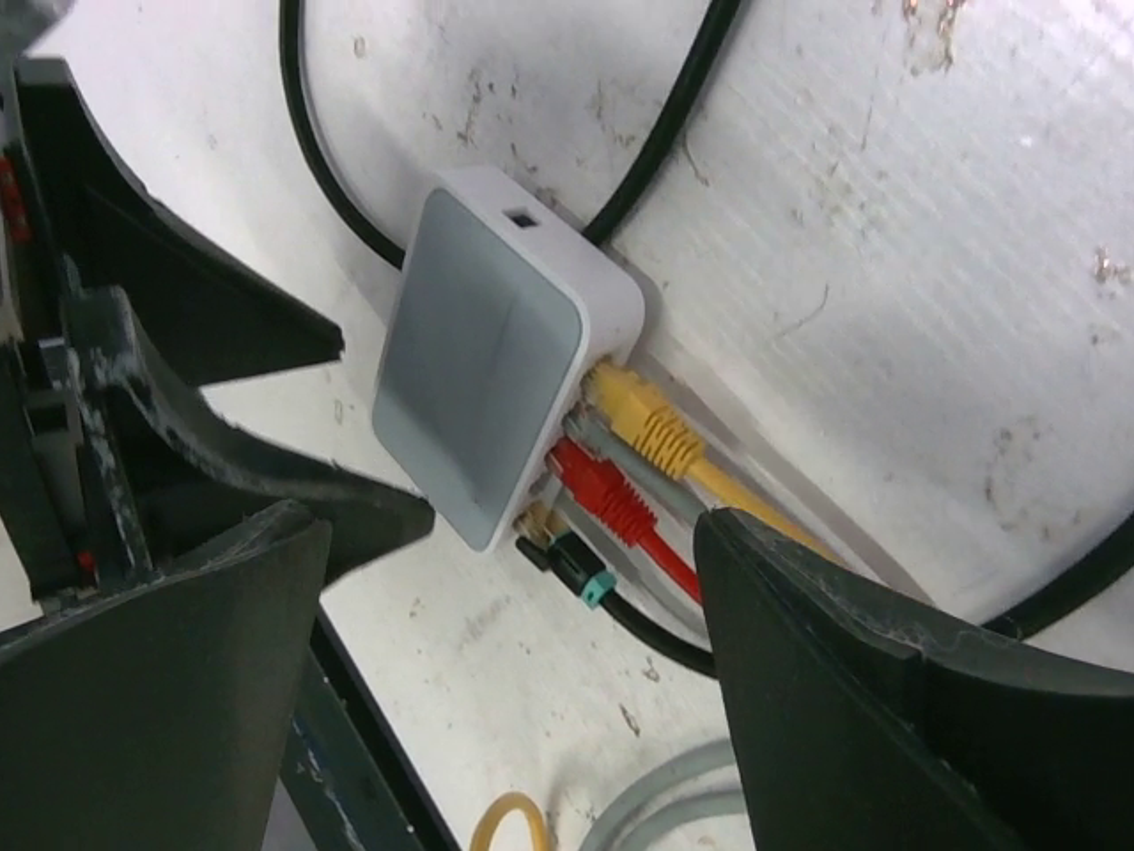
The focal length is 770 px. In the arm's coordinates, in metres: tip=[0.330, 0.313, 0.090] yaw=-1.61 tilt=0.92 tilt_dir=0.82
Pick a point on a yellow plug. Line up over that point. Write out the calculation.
Yellow plug: at (629, 399)
Going straight down, the gripper lands at: (672, 447)
Error right in the image ≈ -0.012 m
Error up in the image ≈ 0.011 m
Image right, in the arm's axes = (cos(yaw), sin(yaw)) = (cos(-1.61), sin(-1.61)) = (-0.039, -0.999)
Image up, in the arm's axes = (-sin(yaw), cos(yaw)) = (0.999, -0.039)
Move = error right × image right + error up × image up = -0.012 × (-0.039, -0.999) + 0.011 × (0.999, -0.039) = (0.011, 0.012) m
Goal = tip + move = (0.330, 0.313) + (0.011, 0.012) = (0.341, 0.325) m
Length of the move = √(0.011² + 0.012²) = 0.016 m
Lined up already (within 0.02 m)? 0.016 < 0.02, so yes
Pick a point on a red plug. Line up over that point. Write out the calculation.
Red plug: at (598, 486)
Going straight down, the gripper lands at: (672, 447)
Error right in the image ≈ -0.023 m
Error up in the image ≈ -0.017 m
Image right, in the arm's axes = (cos(yaw), sin(yaw)) = (cos(-1.61), sin(-1.61)) = (-0.039, -0.999)
Image up, in the arm's axes = (-sin(yaw), cos(yaw)) = (0.999, -0.039)
Move = error right × image right + error up × image up = -0.023 × (-0.039, -0.999) + (-0.017) × (0.999, -0.039) = (-0.016, 0.024) m
Goal = tip + move = (0.330, 0.313) + (-0.016, 0.024) = (0.314, 0.337) m
Length of the move = √((-0.016)² + 0.024²) = 0.029 m
Lined up already (within 0.02 m)? 0.029 ≥ 0.02, so no
